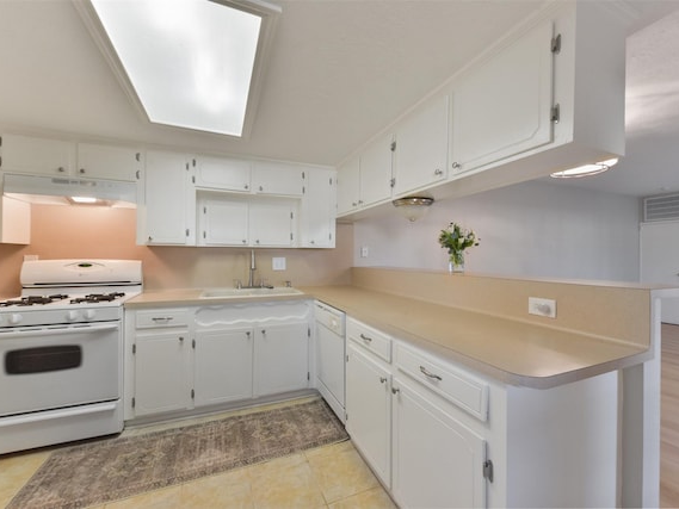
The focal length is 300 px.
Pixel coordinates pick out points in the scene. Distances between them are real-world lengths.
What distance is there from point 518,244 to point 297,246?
3.38 metres

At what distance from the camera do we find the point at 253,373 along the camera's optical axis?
2.36m

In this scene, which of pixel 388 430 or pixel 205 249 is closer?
pixel 388 430

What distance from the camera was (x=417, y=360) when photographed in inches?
48.8

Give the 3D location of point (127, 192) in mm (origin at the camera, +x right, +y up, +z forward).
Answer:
(-1624, 475, 2306)

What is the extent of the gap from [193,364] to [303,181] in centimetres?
181

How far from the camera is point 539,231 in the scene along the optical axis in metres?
4.49

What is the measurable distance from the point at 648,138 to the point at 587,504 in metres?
3.47

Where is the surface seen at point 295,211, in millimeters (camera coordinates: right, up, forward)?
(-441, 430, 2970)

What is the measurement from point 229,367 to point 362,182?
71.3 inches

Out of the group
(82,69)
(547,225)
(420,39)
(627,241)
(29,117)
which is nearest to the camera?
(420,39)

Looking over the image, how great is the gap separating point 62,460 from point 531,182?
582 cm

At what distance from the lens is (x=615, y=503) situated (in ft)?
3.57

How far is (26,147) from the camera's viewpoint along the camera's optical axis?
2.14 m

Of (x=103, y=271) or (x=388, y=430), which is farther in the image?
(x=103, y=271)

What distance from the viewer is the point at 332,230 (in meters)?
2.98

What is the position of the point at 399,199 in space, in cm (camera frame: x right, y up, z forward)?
(41, 38, 202)

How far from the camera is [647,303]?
1.03m

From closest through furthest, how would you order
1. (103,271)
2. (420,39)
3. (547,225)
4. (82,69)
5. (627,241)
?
(420,39) < (82,69) < (103,271) < (547,225) < (627,241)

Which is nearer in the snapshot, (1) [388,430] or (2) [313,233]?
(1) [388,430]

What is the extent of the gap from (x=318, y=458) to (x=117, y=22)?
2.34 metres

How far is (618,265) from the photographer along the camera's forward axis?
531cm

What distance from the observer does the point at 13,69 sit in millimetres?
1466
